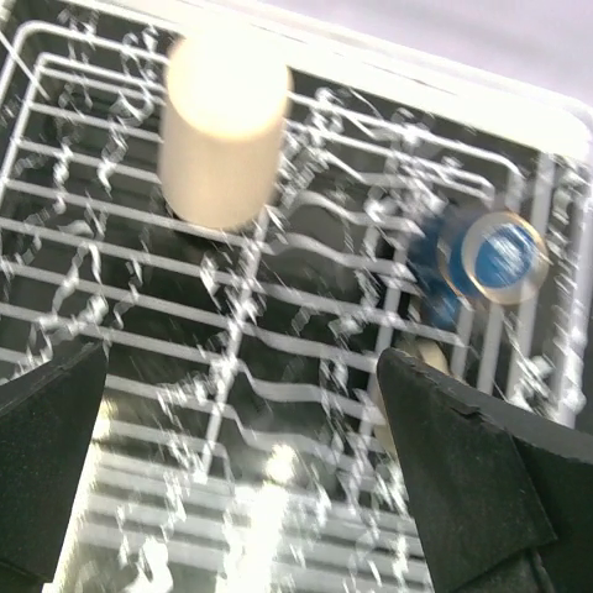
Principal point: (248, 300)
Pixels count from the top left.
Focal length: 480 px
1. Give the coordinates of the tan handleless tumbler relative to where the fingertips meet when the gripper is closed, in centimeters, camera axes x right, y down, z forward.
-1.0, -10.1, 8.1
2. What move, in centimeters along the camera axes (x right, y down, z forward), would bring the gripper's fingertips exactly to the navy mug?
15.1, -4.8, 14.2
